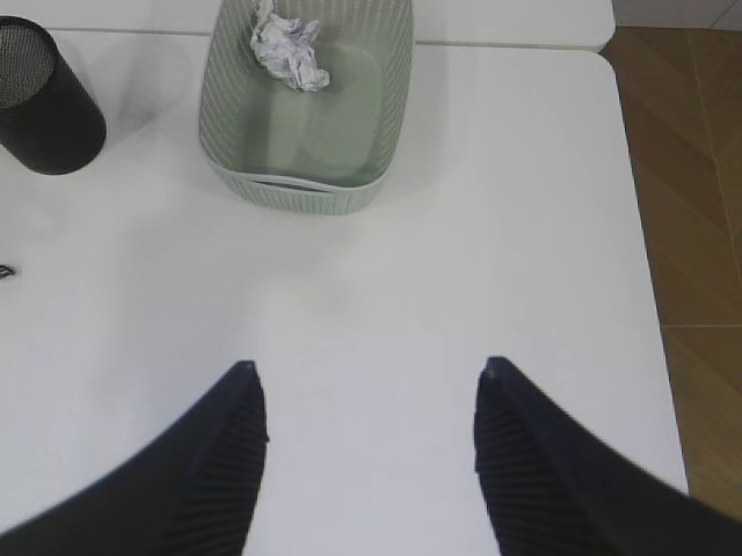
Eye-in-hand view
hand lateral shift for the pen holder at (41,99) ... left by 22.7 centimetres
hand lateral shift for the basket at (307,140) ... left by 4.7 centimetres
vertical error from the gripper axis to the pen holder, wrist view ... up by 0.6 centimetres
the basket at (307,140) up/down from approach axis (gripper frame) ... down by 4.7 centimetres
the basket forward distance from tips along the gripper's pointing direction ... 42.2 centimetres
